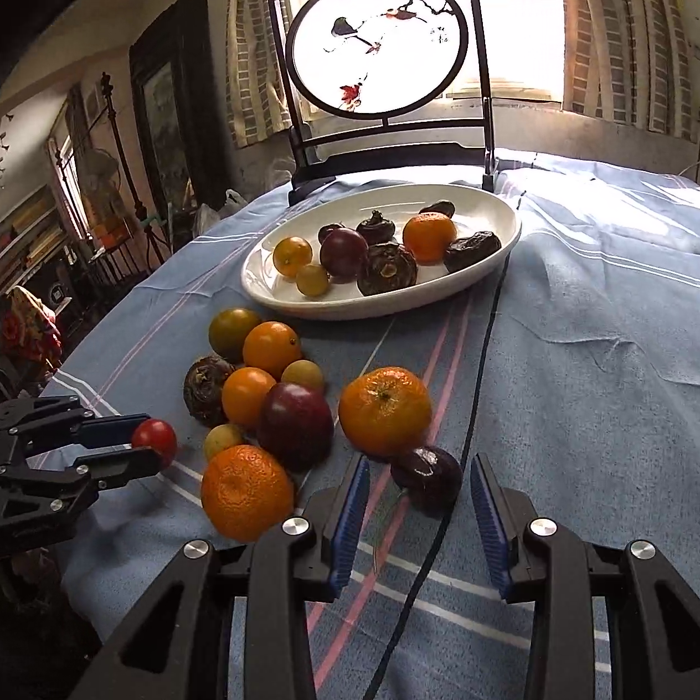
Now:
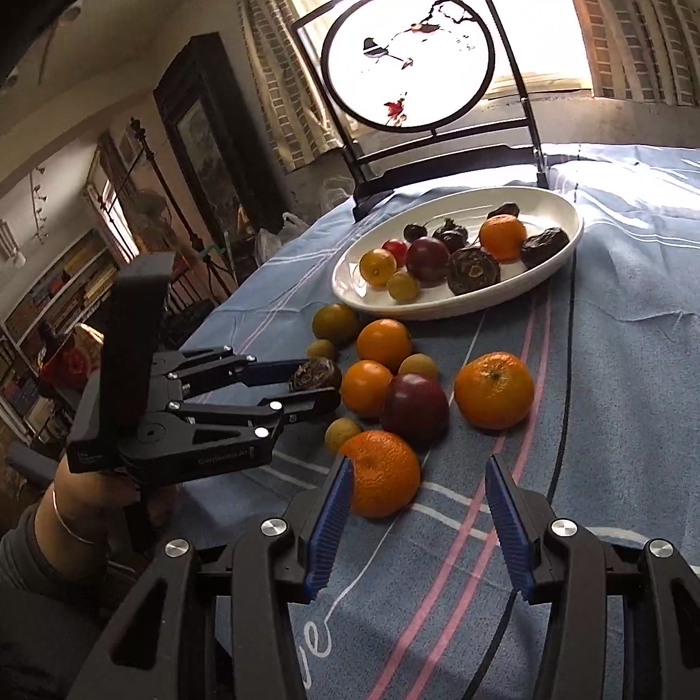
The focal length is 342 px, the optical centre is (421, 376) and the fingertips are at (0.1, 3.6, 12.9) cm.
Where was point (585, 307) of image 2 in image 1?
[507, 322]
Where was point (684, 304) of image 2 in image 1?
[621, 329]
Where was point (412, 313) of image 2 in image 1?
[313, 311]
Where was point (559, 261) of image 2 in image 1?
[485, 268]
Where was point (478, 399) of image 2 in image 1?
[362, 421]
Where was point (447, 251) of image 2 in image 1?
[366, 246]
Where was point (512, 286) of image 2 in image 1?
[426, 290]
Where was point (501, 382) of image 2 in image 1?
[390, 404]
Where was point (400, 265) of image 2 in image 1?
[315, 256]
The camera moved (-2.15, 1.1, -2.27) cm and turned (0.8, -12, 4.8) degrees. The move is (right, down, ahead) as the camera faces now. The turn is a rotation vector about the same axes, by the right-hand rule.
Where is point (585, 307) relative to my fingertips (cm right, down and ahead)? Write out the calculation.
In image 1: (507, 322)
Lens distortion: too large to triangulate
Estimated depth ≈ 21.4 cm
Right of the camera ≈ 11.3 cm
Down from the camera ≈ -4.8 cm
From the fingertips = (right, down, depth) - fingertips = (11.3, -4.8, 21.4) - (0.1, 3.6, 12.9) = (11.2, -8.4, 8.5) cm
Between the fingers? no
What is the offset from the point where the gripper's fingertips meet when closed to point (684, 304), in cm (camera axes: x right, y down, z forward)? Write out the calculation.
In image 1: (621, 329)
Lens distortion: too large to triangulate
Estimated depth ≈ 17.5 cm
Right of the camera ≈ 17.6 cm
Down from the camera ≈ -4.9 cm
From the fingertips = (right, down, depth) - fingertips = (17.6, -4.9, 17.5) - (0.1, 3.6, 12.9) = (17.5, -8.5, 4.6) cm
Between the fingers? no
